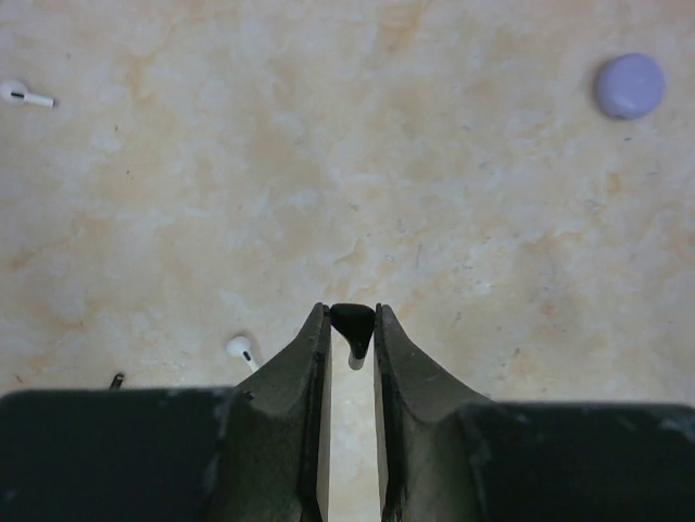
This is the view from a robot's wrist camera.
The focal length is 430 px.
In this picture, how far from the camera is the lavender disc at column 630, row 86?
From where the picture was taken, the lavender disc at column 630, row 86 is about 314mm away.
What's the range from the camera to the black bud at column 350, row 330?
The depth of the black bud at column 350, row 330 is 139mm.
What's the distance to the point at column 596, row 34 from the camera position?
The range from the camera to the point at column 596, row 34 is 332mm.
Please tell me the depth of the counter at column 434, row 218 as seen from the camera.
The counter at column 434, row 218 is at a depth of 319mm.
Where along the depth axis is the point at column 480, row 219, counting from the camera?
The z-distance from the camera to the point at column 480, row 219 is 322mm.
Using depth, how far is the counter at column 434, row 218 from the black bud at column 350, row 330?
From the counter at column 434, row 218 to the black bud at column 350, row 330 it is 198mm.
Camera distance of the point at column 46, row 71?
By my estimate, the point at column 46, row 71 is 296mm from the camera.
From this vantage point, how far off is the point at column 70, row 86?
The camera sees the point at column 70, row 86 at a depth of 297mm.
